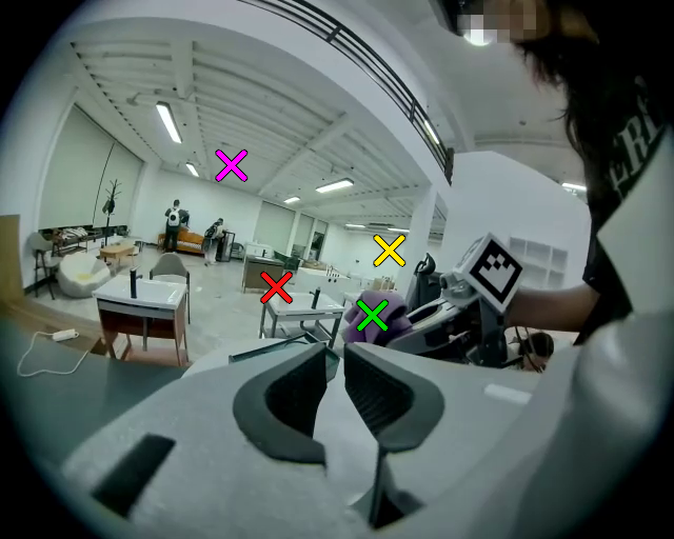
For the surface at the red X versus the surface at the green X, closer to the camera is the surface at the green X.
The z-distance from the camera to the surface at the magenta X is 10.8 feet.
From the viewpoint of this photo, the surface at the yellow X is 16.1 feet away.
